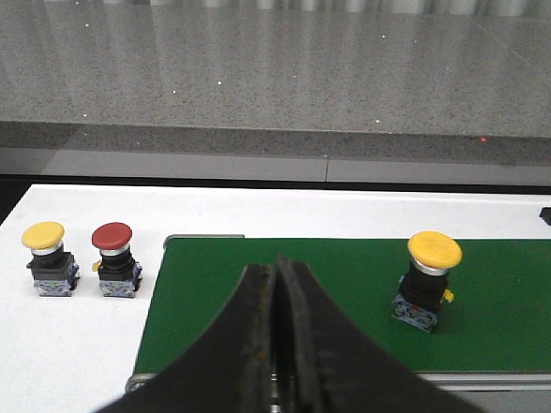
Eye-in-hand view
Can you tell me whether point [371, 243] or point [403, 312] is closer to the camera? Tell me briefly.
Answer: Checking point [371, 243] against point [403, 312], the one with less depth is point [403, 312].
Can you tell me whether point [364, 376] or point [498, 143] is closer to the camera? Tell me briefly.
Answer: Checking point [364, 376] against point [498, 143], the one with less depth is point [364, 376].
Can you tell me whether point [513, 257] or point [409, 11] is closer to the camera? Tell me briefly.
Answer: Checking point [513, 257] against point [409, 11], the one with less depth is point [513, 257].
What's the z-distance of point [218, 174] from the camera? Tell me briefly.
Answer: From the viewpoint of this photo, point [218, 174] is 64.2cm away.
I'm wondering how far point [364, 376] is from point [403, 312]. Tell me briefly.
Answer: Straight-line distance, point [403, 312] to point [364, 376]: 32.6cm.
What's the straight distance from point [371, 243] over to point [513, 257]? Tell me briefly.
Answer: The actual distance between point [371, 243] and point [513, 257] is close to 13.3cm.
